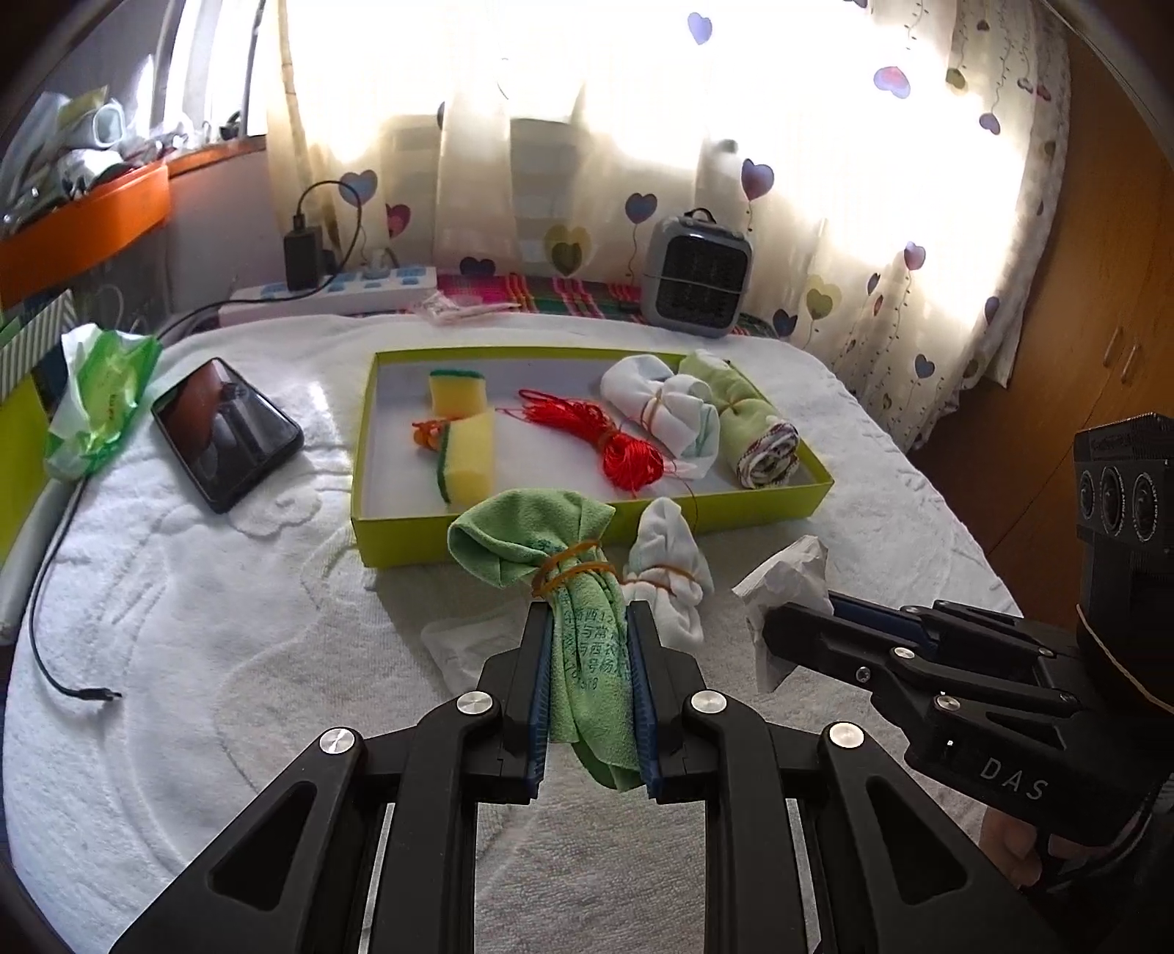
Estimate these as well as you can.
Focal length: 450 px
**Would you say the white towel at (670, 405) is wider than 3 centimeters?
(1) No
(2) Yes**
(2)

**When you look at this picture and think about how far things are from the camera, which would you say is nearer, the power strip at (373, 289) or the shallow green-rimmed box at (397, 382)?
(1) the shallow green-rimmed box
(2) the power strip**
(1)

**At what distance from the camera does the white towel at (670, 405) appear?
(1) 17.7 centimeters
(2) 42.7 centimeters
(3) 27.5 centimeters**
(3)

